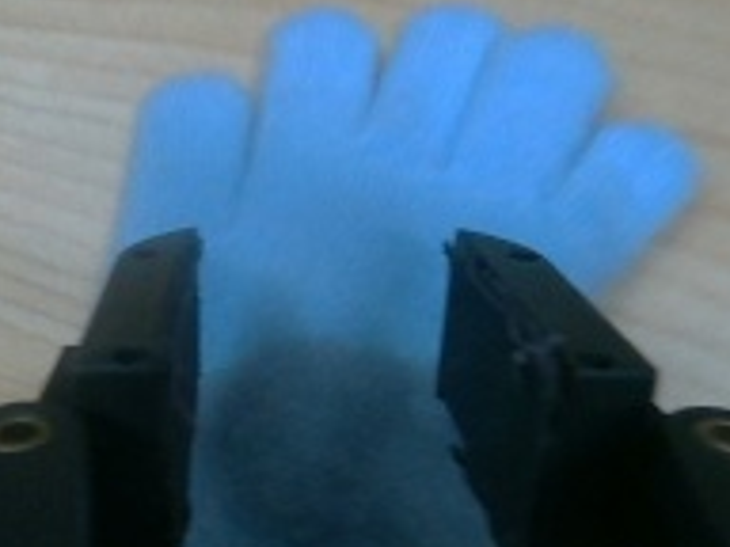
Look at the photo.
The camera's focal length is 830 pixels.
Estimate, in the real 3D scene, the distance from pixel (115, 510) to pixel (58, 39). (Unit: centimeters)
11.1
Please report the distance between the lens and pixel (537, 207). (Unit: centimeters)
12.1
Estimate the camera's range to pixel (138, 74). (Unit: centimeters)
15.2
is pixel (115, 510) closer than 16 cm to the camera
yes
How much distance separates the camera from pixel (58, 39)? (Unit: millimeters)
154
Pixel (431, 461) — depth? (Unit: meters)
0.102
